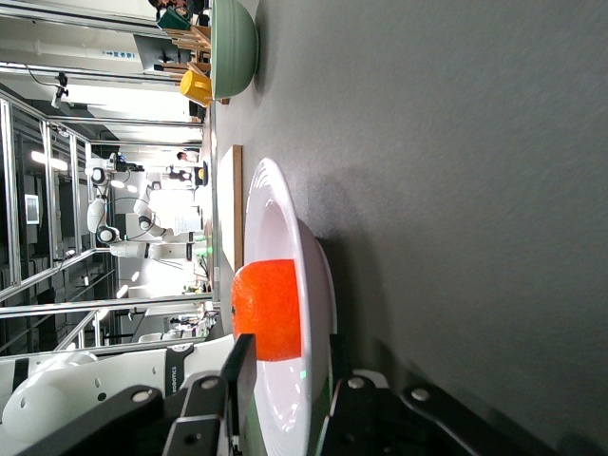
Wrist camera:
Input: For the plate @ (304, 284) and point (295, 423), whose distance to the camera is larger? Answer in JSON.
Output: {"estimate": "point (295, 423)"}
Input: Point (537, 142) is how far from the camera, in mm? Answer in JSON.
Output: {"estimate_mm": 94}
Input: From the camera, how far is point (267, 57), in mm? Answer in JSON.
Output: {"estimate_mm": 418}
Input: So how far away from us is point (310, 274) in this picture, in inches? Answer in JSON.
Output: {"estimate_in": 6.9}
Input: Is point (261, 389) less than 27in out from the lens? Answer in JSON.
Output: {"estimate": true}
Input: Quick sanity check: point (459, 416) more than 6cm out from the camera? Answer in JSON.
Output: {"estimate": true}
